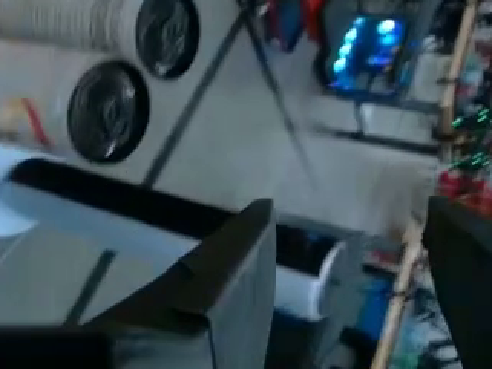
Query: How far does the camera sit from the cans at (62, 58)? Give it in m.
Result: Looking through the camera, the cans at (62, 58) is about 0.233 m away.
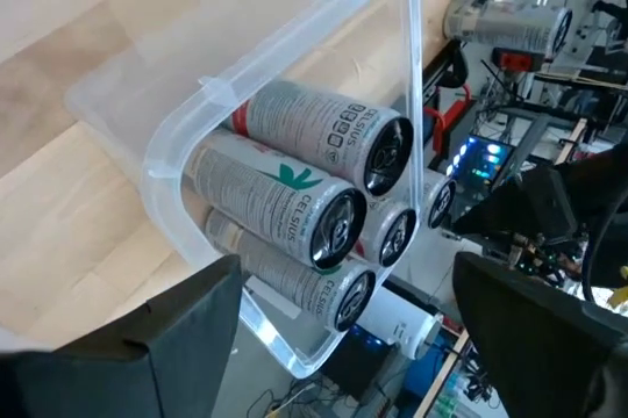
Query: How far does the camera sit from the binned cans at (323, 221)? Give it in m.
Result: Looking through the camera, the binned cans at (323, 221) is about 0.221 m away.
